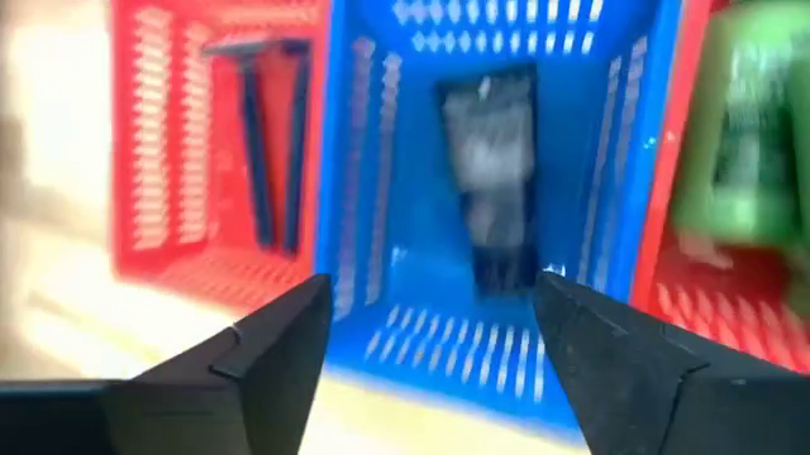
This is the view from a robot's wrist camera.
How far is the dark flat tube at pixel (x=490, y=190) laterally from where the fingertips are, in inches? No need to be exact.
That's 1 inch to the right.
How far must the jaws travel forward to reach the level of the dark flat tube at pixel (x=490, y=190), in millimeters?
The dark flat tube at pixel (x=490, y=190): 68 millimeters.
